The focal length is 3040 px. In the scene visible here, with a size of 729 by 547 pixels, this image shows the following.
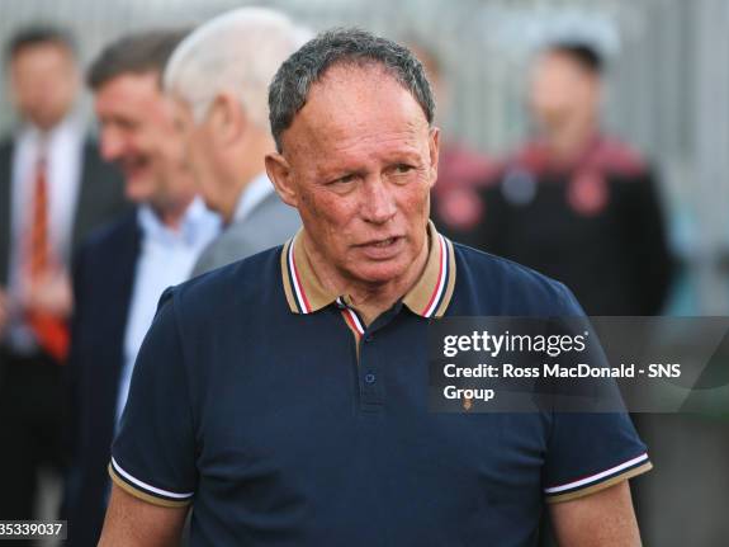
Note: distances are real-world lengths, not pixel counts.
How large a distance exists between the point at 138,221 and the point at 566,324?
2.94m

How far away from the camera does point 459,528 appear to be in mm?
4731

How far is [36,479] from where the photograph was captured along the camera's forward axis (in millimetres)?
11474

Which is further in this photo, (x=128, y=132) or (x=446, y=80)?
(x=446, y=80)

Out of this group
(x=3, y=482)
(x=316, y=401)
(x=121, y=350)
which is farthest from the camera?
(x=3, y=482)

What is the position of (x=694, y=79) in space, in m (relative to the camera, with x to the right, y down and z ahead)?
(1.59, -0.94, 14.64)

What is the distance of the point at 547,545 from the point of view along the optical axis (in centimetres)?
548

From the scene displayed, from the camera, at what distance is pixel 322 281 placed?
4.98 meters

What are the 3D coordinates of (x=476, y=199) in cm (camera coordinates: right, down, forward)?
(43, -28, 1170)

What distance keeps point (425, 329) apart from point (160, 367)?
450mm

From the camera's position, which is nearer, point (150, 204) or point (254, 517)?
point (254, 517)

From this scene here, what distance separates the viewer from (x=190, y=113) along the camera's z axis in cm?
684

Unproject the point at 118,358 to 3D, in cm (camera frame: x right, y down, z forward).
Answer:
(-59, 20, 731)

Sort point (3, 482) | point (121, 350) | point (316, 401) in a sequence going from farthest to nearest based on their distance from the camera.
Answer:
point (3, 482), point (121, 350), point (316, 401)

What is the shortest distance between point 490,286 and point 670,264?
6.55 metres

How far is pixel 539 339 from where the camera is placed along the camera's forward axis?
4.94m

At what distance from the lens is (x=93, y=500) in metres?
7.13

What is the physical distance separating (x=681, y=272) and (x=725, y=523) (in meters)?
1.43

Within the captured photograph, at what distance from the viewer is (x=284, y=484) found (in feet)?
15.6

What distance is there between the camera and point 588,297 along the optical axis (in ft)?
36.2

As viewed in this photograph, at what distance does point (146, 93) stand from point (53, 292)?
12.2 feet

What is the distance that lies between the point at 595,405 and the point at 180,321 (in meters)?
0.70
